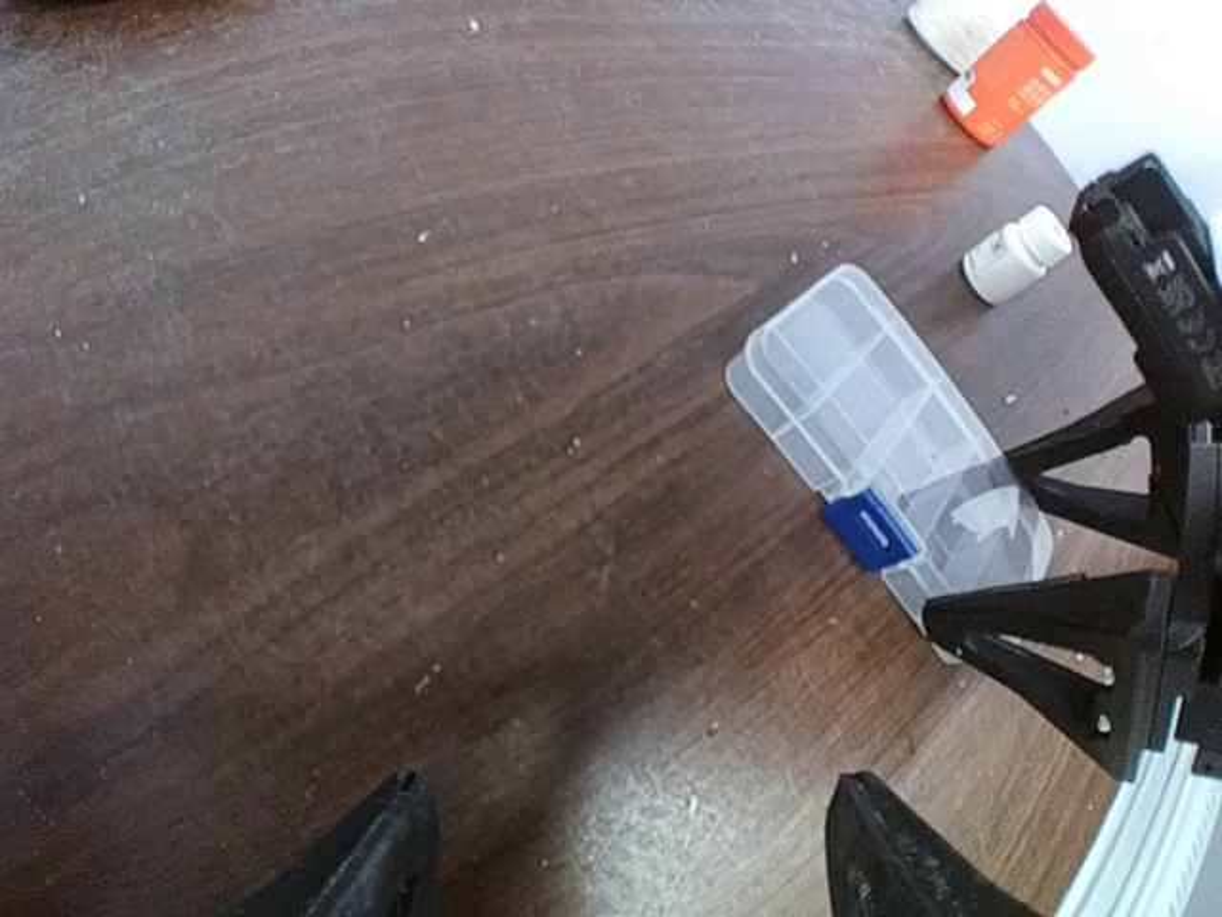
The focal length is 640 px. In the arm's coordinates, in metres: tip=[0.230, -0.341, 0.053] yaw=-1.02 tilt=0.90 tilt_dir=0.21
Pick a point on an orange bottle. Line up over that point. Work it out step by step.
Orange bottle: pixel (1037, 58)
Spot straight below the gripper: (558, 789)
Gap right in the image: about 0.252 m
Gap up in the image: about 0.366 m
Image right, in the arm's axes = (cos(yaw), sin(yaw)) = (cos(-1.02), sin(-1.02)) = (0.523, -0.852)
Image up, in the arm's axes = (-sin(yaw), cos(yaw)) = (0.852, 0.523)
Move = gap right * image right + gap up * image up = 0.252 * (0.523, -0.852) + 0.366 * (0.852, 0.523) = (0.444, -0.023) m
Goal = tip + move = (0.230, -0.341) + (0.444, -0.023) = (0.674, -0.364) m
Distance to move = sqrt(0.444^2 + (-0.023)^2) = 0.445 m
Already lined up (within 0.02 m)? 0.445 >= 0.02, so no
